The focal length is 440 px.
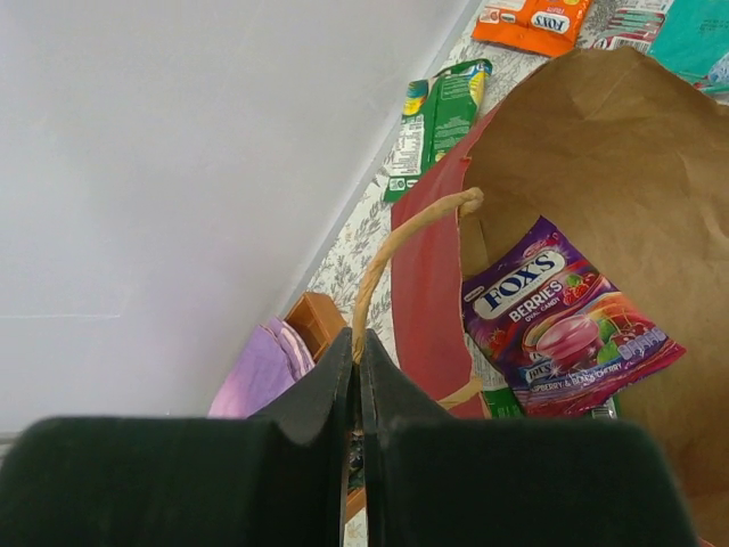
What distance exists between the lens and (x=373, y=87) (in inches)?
23.26

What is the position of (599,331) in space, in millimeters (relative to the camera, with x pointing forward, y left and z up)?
(367, -194, -43)

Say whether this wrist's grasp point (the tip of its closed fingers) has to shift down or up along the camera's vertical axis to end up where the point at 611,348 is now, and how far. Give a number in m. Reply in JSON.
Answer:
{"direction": "down", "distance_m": 0.037}

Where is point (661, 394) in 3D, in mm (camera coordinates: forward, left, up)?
(355, -238, -93)

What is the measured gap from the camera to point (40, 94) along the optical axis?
40.9cm

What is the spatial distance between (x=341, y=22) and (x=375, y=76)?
0.279 feet

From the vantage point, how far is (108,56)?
1.377 feet

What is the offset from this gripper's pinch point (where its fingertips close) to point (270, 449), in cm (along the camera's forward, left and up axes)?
(-11.6, 0.3, 0.6)

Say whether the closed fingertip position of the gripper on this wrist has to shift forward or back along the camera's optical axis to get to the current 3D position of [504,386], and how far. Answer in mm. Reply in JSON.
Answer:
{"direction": "forward", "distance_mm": 253}

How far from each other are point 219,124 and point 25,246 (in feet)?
0.820

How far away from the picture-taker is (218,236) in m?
0.598

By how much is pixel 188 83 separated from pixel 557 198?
1.307ft

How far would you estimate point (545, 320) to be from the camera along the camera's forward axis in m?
0.395

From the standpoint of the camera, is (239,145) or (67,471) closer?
(67,471)

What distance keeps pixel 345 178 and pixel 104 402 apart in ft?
1.631

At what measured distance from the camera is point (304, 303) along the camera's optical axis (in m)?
0.624

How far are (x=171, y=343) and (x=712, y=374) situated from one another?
2.130 feet

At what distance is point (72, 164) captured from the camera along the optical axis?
0.456 meters

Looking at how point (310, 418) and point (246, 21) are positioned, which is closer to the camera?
point (310, 418)

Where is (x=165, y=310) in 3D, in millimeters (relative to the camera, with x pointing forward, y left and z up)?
(623, 285, -43)

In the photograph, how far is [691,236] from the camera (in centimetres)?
35.5

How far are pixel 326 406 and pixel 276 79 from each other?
1.691 feet

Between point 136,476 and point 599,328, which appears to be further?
point 599,328

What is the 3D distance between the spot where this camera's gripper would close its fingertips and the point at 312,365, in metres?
0.449

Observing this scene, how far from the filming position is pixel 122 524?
0.096ft

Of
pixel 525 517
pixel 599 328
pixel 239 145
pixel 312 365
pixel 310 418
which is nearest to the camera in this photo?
pixel 525 517

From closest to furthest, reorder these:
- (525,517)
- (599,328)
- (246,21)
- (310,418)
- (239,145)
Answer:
(525,517) → (310,418) → (599,328) → (246,21) → (239,145)
